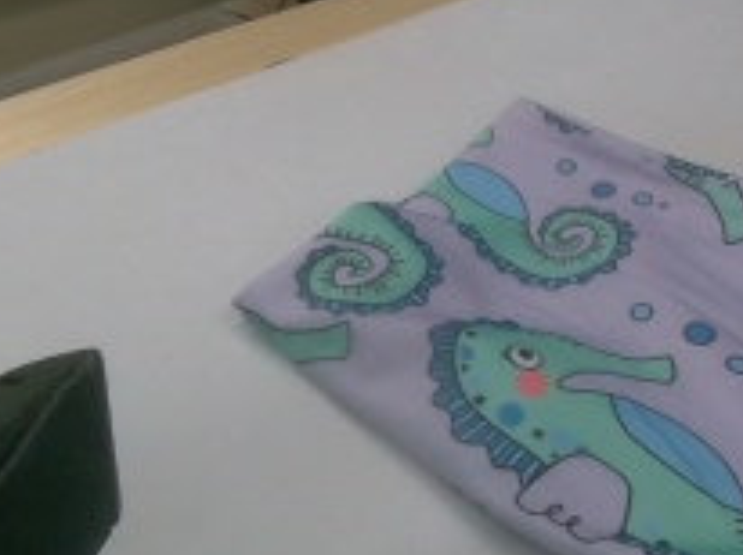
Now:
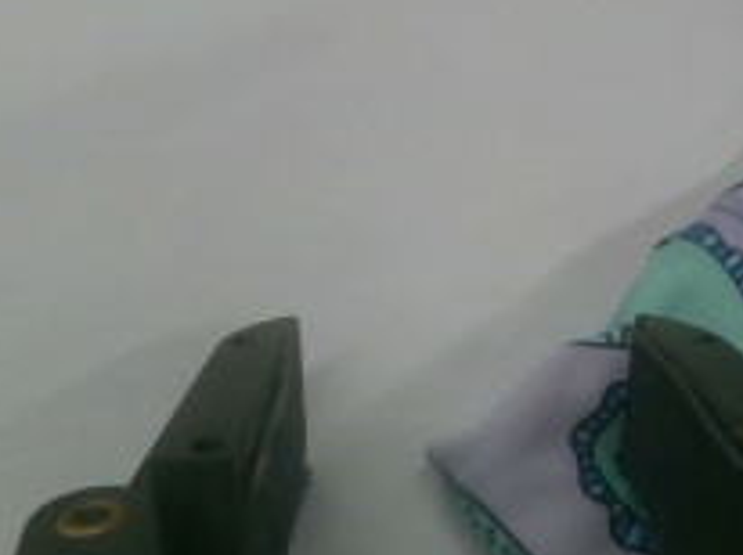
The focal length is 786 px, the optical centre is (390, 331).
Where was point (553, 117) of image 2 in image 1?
[313, 199]
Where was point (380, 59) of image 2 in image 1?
[222, 191]
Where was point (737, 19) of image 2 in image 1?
[420, 144]
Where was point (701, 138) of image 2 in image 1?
[393, 194]
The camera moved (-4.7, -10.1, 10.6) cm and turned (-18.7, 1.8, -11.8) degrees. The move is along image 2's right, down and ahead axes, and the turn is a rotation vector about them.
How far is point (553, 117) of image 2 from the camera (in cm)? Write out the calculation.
In image 1: (313, 199)
Lens distortion: small
Without the rotation = (313, 199) rotated by (18.7, -1.8, 11.8) degrees = (338, -108)
Disparity in y = -108 − 117 = -225 px
Pixels from centre = -108 − 331 = -439 px
Depth = (focal length × move down − pixels from centre × move ahead) ÷ disparity = (786 × (-10.1) − (-439) × 10.6) ÷ (-225) = (-7938.6 − (-4653.4)) ÷ (-225) = -3285.2 ÷ (-225) = 14.6 cm
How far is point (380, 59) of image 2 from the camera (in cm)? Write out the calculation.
In image 1: (222, 191)
Lens distortion: small
Without the rotation = (222, 191) rotated by (18.7, -1.8, 11.8) degrees = (238, -142)
Disparity in y = -142 − 59 = -201 px
Pixels from centre = -142 − 331 = -473 px
Depth = (focal length × move down − pixels from centre × move ahead) ÷ disparity = (786 × (-10.1) − (-473) × 10.6) ÷ (-201) = (-7938.6 − (-5013.8)) ÷ (-201) = -2924.8 ÷ (-201) = 14.6 cm
